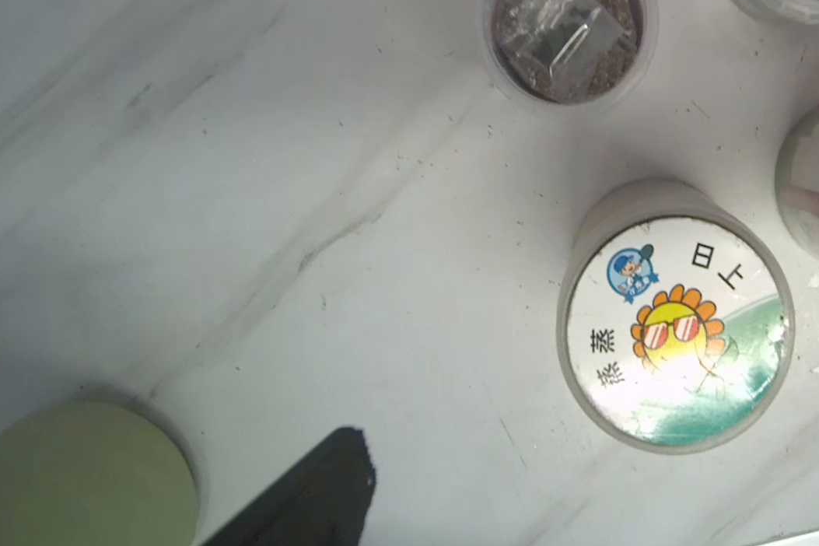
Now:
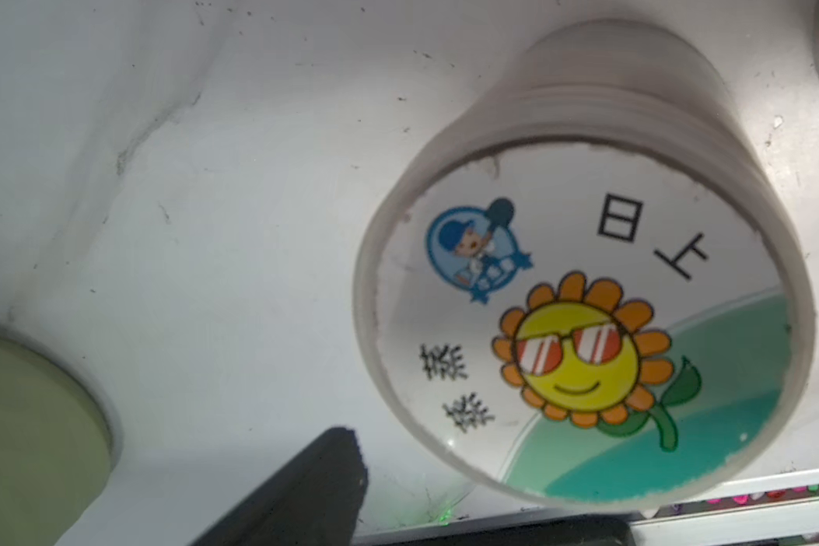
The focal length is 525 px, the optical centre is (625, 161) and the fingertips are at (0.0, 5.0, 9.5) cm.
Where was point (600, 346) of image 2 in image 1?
[687, 330]
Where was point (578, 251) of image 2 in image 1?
[681, 273]
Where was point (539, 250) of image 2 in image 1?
[663, 272]
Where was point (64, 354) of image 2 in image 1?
[186, 430]
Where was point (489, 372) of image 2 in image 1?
[626, 347]
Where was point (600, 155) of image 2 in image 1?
[696, 224]
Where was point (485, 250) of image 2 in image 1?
[636, 272]
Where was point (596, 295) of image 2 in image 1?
[688, 298]
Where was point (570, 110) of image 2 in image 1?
[679, 204]
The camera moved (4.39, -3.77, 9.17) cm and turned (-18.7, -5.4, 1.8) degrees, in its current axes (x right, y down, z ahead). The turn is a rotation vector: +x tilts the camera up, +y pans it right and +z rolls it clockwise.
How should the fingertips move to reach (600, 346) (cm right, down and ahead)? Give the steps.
Match in image 1: (687, 330)
Lens distortion: small
Corrected for the turn = (687, 330) rotated by (18.7, 5.4, -1.8) degrees = (737, 152)
Shift in y = 152 - 346 = -194 px
Pixels from centre = 152 - 161 = -9 px
Depth = (focal length * move down - pixels from centre * move ahead) / shift = (525 * (-3.77) - (-9) * 9.17) / (-194) = (-1979.25 - (-82.53)) / (-194) = -1896.72 / (-194) = 9.8 cm
Right of the camera ≈ -0.5 cm
Down from the camera ≈ 3.2 cm
From the fingertips = (right, down, depth) - fingertips = (-0.5, 3.2, 9.8) - (0.0, 5.0, 9.5) = (-0.5, -1.8, 0.3) cm
Would closing now pinch that exact spot? maybe
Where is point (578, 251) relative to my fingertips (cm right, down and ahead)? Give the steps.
Match in image 1: (681, 273)
Lens distortion: small
Corrected for the turn = (681, 273) rotated by (18.7, 5.4, -1.8) degrees = (732, 97)
Shift in x = 732 - 578 = 154 px
Pixels from centre = 732 - 625 = 107 px
Depth = (focal length * move right - pixels from centre * move ahead) / shift = (525 * 4.39 - 107 * 9.17) / 154 = (2304.75 - 981.19) / 154 = 1323.56 / 154 = 8.6 cm
Right of the camera = (x - centre x) * depth / focal length = (578 - 625) * 8.6 / 525 = -0.8 cm
Down from the camera = (y - centre y) * depth / focal length = (251 - 161) * 8.6 / 525 = 1.5 cm
From the fingertips = (right, down, depth) - fingertips = (-0.8, 1.5, 8.6) - (0.0, 5.0, 9.5) = (-0.8, -3.5, -0.9) cm
Would closing now pinch that exact spot? no
